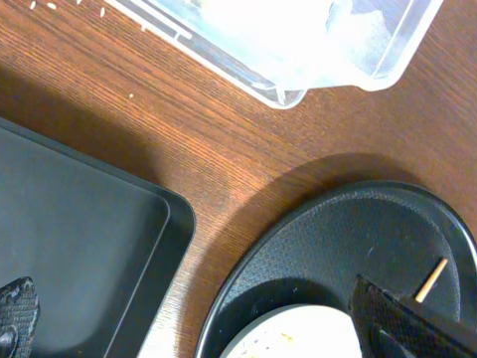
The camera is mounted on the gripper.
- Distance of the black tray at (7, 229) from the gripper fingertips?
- ~7.6 inches
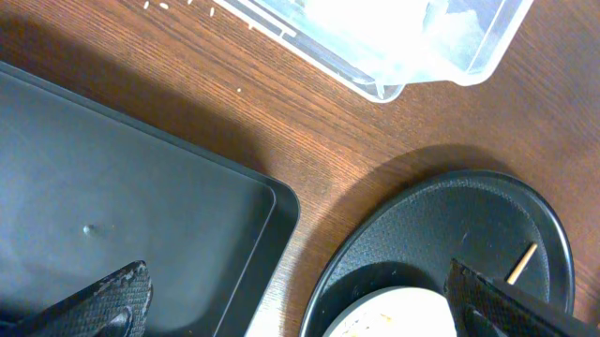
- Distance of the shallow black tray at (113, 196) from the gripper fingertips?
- ~7.6 inches
